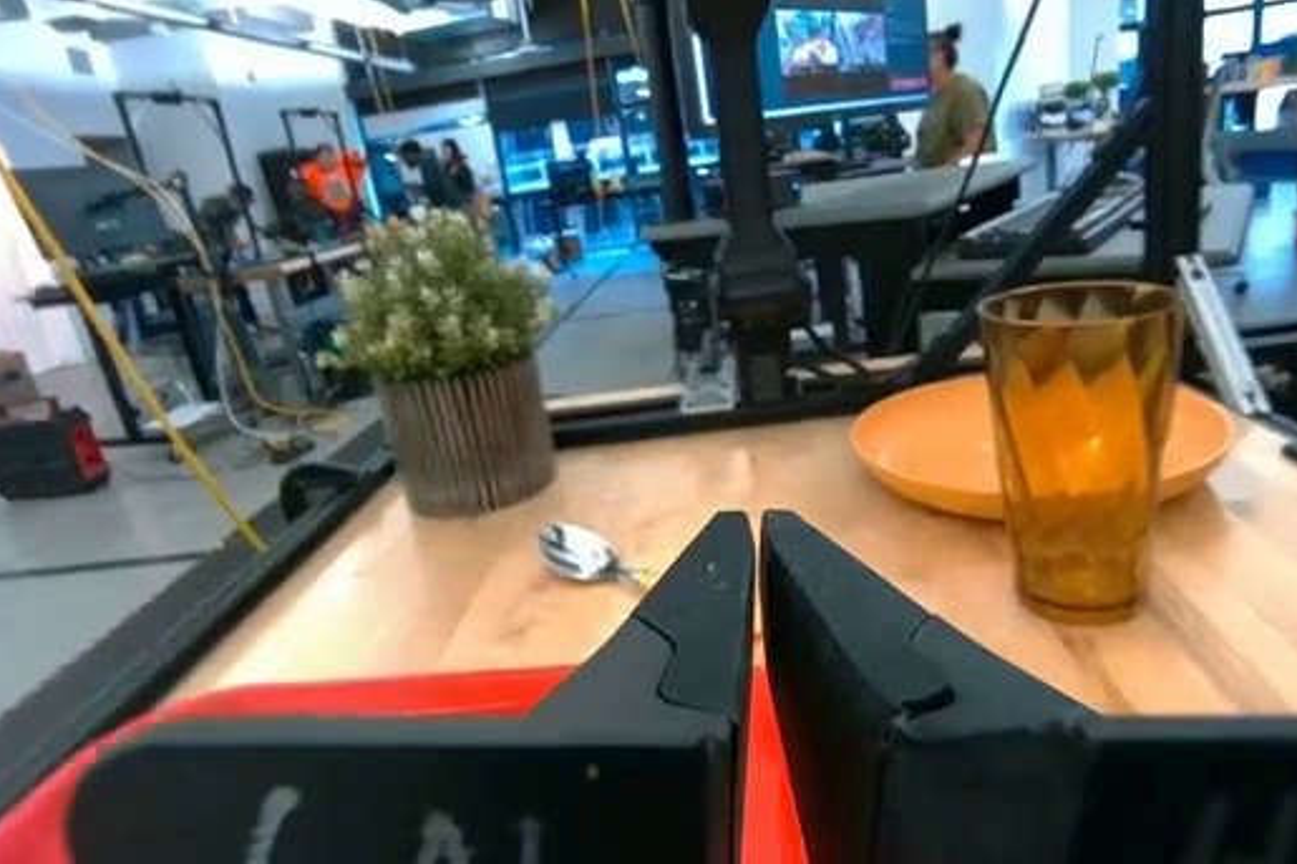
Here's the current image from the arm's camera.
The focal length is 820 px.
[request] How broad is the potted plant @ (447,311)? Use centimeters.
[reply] 14.2
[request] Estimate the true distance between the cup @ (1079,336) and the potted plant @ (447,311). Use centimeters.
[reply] 42.9
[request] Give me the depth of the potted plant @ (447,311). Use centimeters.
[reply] 60.1
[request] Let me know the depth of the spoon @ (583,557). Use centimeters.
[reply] 53.4
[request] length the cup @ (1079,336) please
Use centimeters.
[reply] 17.0
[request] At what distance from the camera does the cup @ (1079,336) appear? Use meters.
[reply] 0.355
